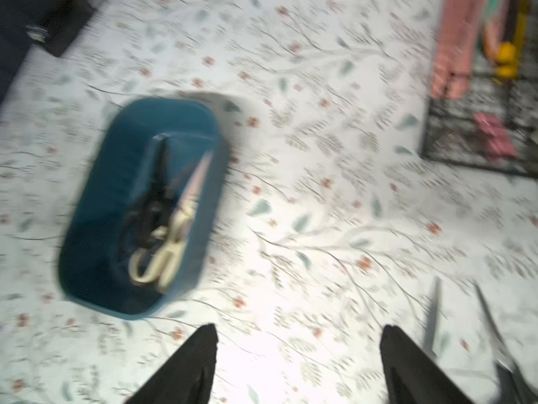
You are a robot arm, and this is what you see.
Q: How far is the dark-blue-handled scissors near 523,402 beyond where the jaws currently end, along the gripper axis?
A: roughly 6.1 cm
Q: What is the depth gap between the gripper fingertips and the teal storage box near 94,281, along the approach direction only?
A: roughly 16.1 cm
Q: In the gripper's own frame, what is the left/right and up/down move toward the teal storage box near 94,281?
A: 26.7 cm to the left and 12.9 cm down
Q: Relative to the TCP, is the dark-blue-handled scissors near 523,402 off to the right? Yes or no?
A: yes
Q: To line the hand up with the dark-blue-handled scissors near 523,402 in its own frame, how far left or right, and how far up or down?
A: 21.3 cm to the right and 17.1 cm down
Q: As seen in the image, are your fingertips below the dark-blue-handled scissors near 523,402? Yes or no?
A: no
